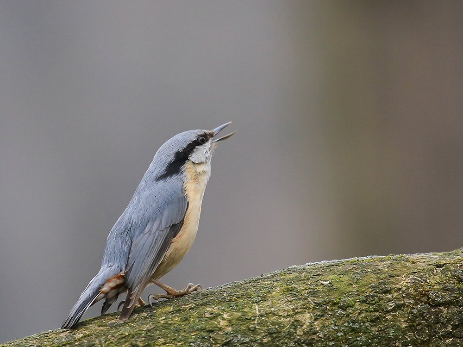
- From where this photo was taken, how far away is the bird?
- 32.0cm
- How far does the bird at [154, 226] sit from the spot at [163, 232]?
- 0.5cm
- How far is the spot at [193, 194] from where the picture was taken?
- 33.9cm
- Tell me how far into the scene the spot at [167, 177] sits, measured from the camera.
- 34.2cm
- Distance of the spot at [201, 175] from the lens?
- 35.3cm
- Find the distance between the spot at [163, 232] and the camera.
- 31.9cm
